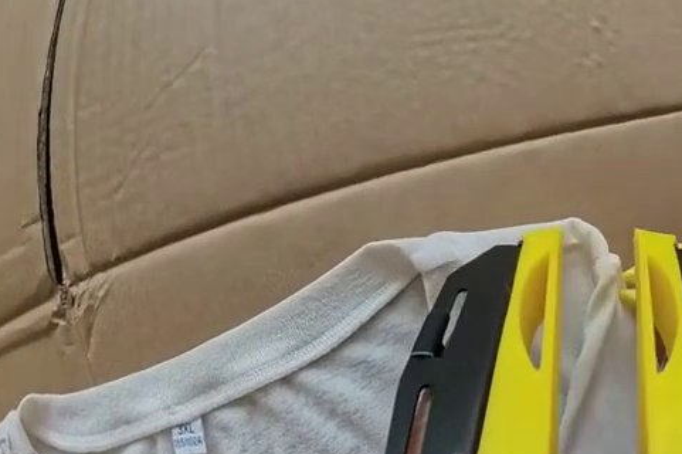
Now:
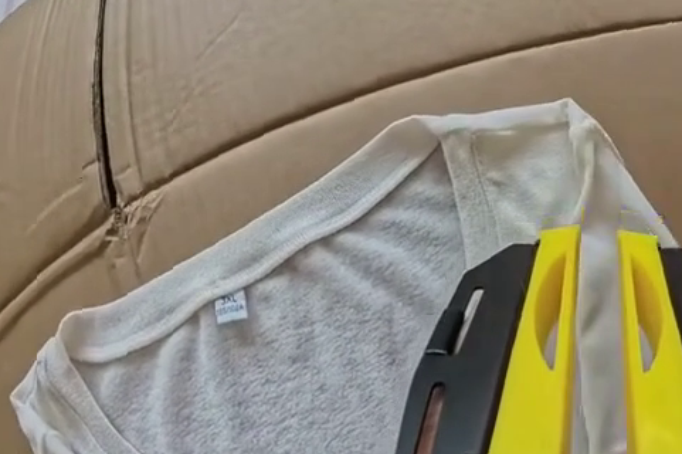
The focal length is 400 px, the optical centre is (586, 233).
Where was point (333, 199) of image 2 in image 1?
[297, 328]
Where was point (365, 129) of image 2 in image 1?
[339, 239]
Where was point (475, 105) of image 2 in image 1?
[471, 220]
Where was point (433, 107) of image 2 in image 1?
[420, 218]
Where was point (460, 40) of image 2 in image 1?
[467, 121]
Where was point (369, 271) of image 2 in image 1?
[334, 414]
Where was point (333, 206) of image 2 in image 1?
[296, 337]
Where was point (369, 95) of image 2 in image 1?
[347, 190]
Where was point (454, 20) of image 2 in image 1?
[464, 91]
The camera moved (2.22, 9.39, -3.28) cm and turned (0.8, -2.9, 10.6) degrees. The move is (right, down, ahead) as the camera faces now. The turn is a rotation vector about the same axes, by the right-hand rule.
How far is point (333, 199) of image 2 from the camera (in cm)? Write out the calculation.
In image 1: (297, 328)
Lens distortion: too large to triangulate
Estimated depth ≈ 20.4 cm
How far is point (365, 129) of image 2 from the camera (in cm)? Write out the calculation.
In image 1: (339, 239)
Lens distortion: too large to triangulate
Estimated depth ≈ 22.7 cm
